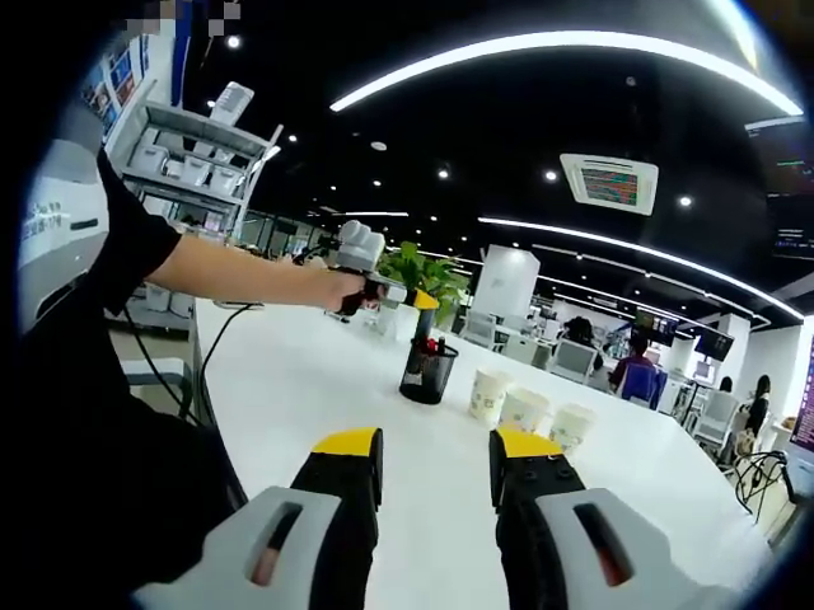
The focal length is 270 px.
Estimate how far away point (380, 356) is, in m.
0.668
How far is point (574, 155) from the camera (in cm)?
184.6
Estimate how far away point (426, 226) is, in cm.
503.2
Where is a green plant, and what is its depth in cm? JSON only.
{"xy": [420, 272], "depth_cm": 86.8}
